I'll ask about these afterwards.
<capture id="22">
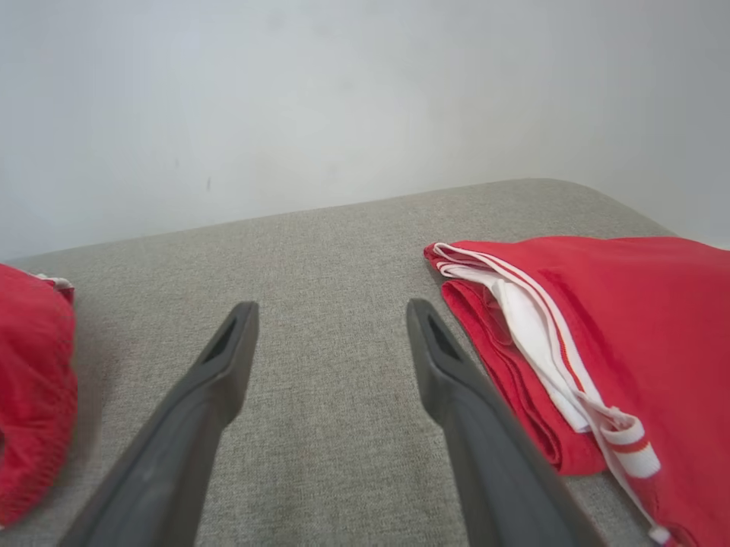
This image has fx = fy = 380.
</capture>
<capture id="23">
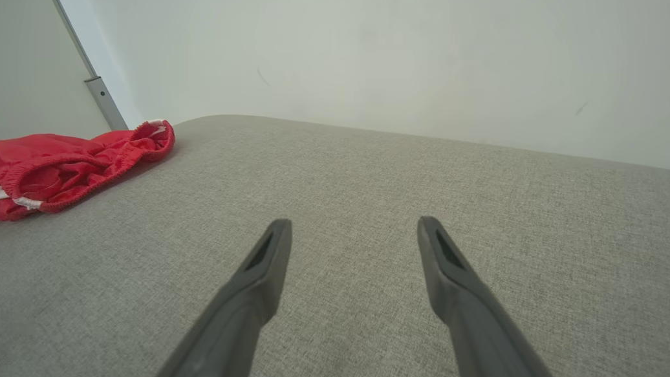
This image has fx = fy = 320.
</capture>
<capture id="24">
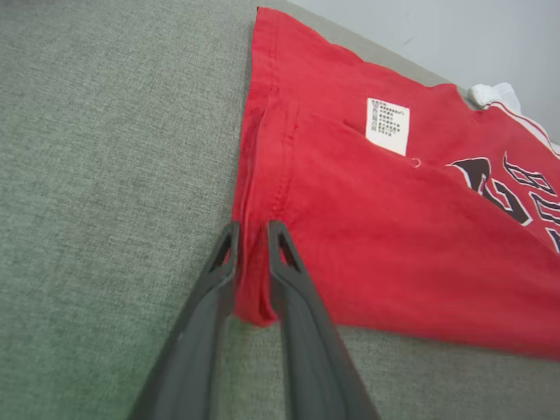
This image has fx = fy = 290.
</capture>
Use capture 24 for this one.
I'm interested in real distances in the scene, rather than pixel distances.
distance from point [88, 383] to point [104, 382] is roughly 0.5cm
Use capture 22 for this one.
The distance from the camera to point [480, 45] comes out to 47.1cm.
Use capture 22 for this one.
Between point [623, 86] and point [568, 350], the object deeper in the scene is point [623, 86].
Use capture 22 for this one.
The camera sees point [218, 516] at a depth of 14.3cm.
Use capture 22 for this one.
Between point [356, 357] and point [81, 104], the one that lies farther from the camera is point [81, 104].
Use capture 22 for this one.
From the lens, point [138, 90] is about 43.6cm away.
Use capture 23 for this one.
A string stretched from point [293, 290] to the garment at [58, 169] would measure 30.1cm.
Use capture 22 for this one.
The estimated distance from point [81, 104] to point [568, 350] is 56.7cm.
